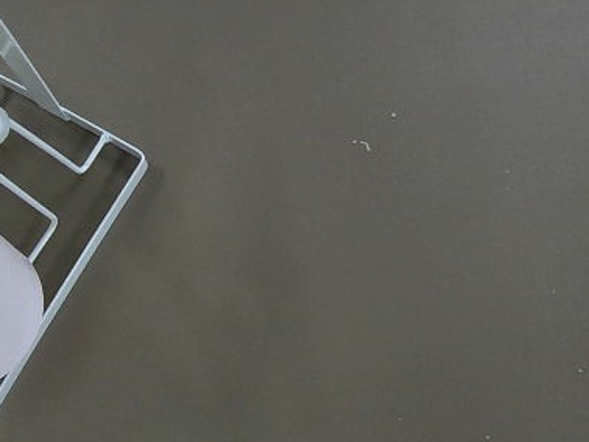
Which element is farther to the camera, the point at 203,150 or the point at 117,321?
the point at 203,150

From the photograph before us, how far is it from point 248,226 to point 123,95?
4.28 inches

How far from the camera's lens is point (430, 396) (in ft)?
1.317

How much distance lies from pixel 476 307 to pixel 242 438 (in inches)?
5.91

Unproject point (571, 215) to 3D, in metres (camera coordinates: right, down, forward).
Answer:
(0.162, -0.003, 0.430)

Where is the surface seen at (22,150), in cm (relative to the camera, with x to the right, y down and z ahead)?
(-15.8, -4.1, 41.7)

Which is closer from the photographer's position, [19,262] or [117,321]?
[19,262]

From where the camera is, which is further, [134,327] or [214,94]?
[214,94]

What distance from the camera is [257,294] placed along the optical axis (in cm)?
40.8

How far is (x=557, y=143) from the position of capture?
0.440 metres

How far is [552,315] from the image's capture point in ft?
1.365

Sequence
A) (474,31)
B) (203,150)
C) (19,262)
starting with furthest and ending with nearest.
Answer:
(474,31)
(203,150)
(19,262)

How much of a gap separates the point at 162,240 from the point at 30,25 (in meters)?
0.156

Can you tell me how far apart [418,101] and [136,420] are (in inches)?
9.71

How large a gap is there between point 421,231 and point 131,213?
6.60 inches

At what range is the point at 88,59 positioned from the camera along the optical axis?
17.07 inches

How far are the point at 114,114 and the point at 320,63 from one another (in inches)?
5.00

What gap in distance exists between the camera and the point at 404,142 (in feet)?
1.425

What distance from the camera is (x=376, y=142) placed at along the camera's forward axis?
43.3cm

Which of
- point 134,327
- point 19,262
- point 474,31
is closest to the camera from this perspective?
point 19,262

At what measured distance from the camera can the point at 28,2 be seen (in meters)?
0.440

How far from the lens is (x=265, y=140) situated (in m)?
0.429

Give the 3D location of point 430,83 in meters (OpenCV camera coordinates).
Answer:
(0.082, -0.083, 0.444)
